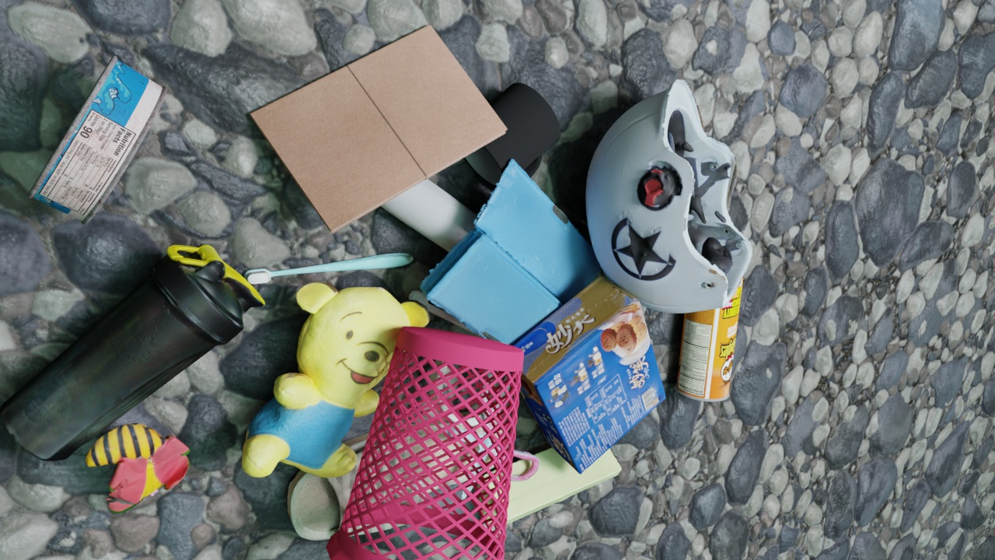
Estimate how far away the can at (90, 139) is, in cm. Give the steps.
Opposite edges: (141, 74), (58, 210)
Physical size across the line of sight ≈ 12.8 cm
Size in the image = √((141 - 58)² + (210 - 74)²) = 159 px
Focal length ≈ 710 px
Depth = focal length × physical size / size in the image = 710 × 12.8 / 159 = 57.2 cm
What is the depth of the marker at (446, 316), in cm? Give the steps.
Opposite edges: (410, 291), (475, 334)
Physical size across the line of sight ≈ 9.1 cm
Size in the image = √((475 - 410)² + (334 - 291)²) = 78 px
Depth = focal length × physical size / size in the image = 710 × 9.1 / 78 = 82.8 cm
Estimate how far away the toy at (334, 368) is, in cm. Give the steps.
Opposite edges: (369, 287), (304, 472)
Physical size across the line of sight ≈ 20.2 cm
Size in the image = √((369 - 304)² + (472 - 287)²) = 196 px
Depth = focal length × physical size / size in the image = 710 × 20.2 / 196 = 73.2 cm
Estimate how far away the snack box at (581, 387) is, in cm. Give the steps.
Opposite edges: (526, 403), (643, 311)
Physical size across the line of sight ≈ 18.1 cm
Size in the image = √((643 - 526)² + (403 - 311)²) = 149 px
Depth = focal length × physical size / size in the image = 710 × 18.1 / 149 = 86.2 cm
